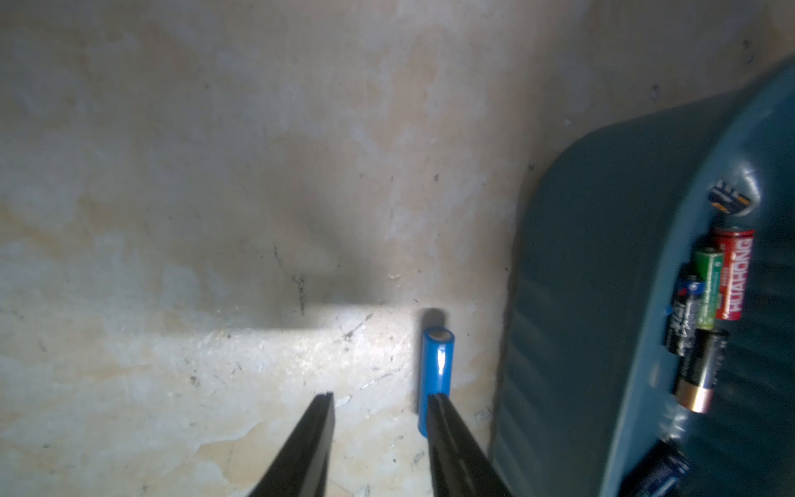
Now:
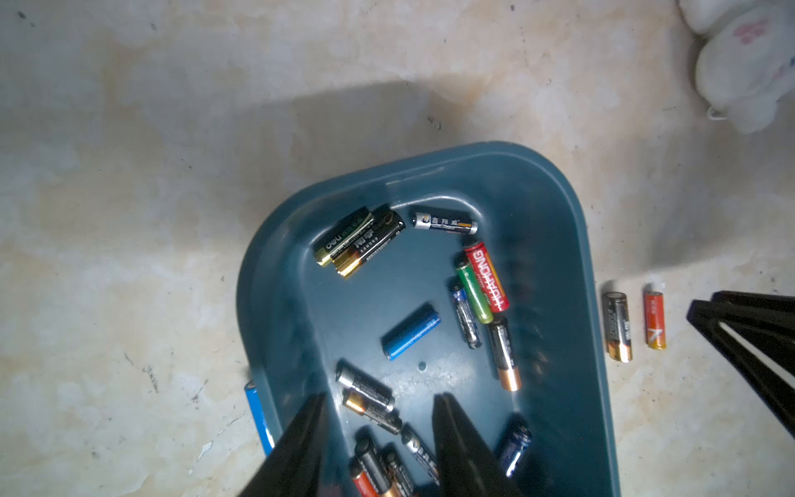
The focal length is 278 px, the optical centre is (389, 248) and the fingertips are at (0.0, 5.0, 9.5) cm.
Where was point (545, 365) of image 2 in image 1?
[765, 395]
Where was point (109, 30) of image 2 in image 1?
out of view
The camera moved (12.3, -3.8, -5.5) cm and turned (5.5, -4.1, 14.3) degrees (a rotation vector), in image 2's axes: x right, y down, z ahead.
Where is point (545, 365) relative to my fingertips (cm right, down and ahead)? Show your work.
Same point in image 1: (765, 395)
Lens distortion: small
Corrected for the turn = (765, 395) rotated by (-5.5, 4.1, -14.3) degrees = (881, 332)
Disparity in x = 881 - 545 = 336 px
Pixels from centre = 881 - 389 = 492 px
Depth = (focal length * move right - pixels from centre * move ahead) / disparity = (278 * 12.3 - 492 * (-5.5)) / 336 = (3419.4 - (-2706)) / 336 = 6125.4 / 336 = 18.2 cm
Right of the camera ~ 10.2 cm
Down from the camera ~ 7.2 cm
From the fingertips = (right, down, depth) - fingertips = (10.2, 7.2, 18.2) - (0.0, 5.0, 9.5) = (10.2, 2.2, 8.7) cm
Between the fingers? no
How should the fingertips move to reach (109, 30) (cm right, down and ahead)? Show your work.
Same point in image 1: out of view, so can't triangulate
Depth ~ 15.0 cm
Right of the camera ~ -15.2 cm
Down from the camera ~ -11.1 cm
From the fingertips = (right, down, depth) - fingertips = (-15.2, -11.1, 15.0) - (0.0, 5.0, 9.5) = (-15.2, -16.1, 5.5) cm
Between the fingers? no
